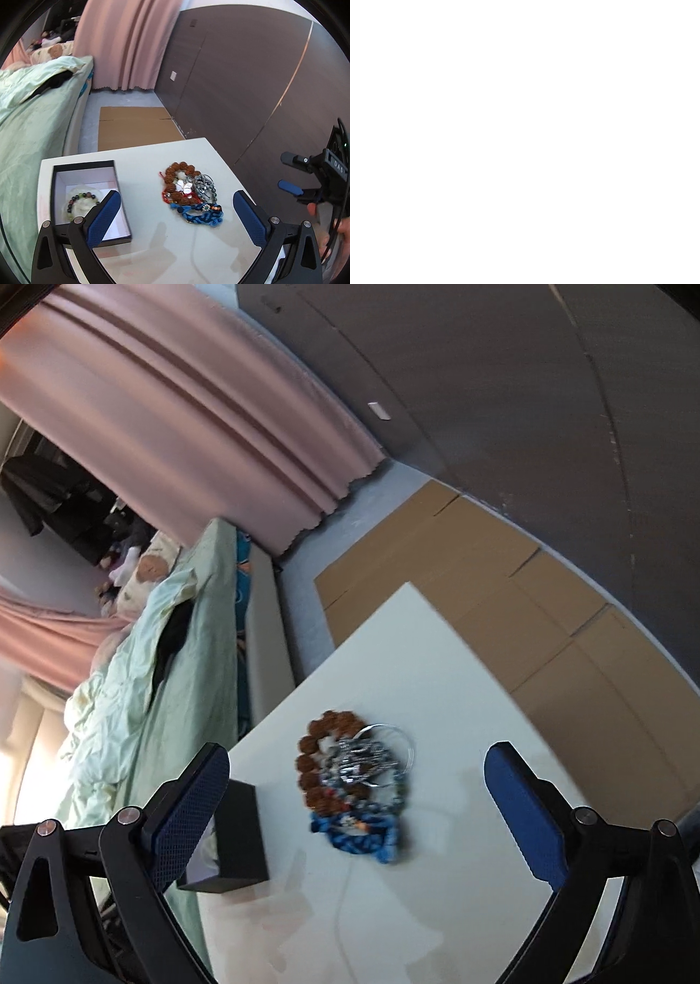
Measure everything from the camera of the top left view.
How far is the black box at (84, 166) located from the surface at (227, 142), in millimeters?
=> Approximately 730 millimeters.
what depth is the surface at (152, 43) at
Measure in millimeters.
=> 1091 millimeters from the camera.
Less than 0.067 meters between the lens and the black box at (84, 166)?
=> Nope.
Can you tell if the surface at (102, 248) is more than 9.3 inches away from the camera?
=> Nope.
